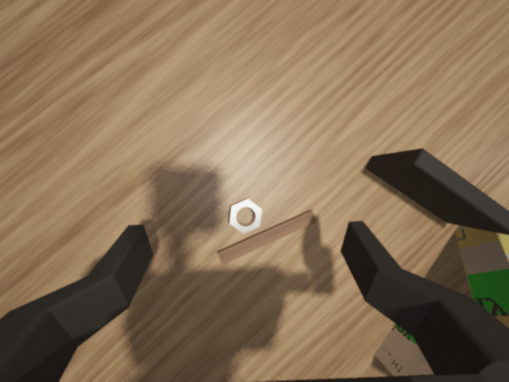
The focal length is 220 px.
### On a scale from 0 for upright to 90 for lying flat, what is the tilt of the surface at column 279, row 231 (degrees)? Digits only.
89

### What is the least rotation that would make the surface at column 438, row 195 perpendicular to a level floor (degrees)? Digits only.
0

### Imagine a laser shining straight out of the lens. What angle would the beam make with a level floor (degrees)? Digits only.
81

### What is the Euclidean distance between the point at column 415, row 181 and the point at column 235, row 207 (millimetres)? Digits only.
113

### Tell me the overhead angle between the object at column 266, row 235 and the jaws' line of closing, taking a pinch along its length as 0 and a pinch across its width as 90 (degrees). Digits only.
22

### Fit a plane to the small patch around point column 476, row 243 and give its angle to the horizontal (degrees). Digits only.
90

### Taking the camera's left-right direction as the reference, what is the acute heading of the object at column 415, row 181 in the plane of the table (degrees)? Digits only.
31

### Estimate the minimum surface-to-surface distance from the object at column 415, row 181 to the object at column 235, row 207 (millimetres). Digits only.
82

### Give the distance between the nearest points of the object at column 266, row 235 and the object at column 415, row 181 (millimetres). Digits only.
50

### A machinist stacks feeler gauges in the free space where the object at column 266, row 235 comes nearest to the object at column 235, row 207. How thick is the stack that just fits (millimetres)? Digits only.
6

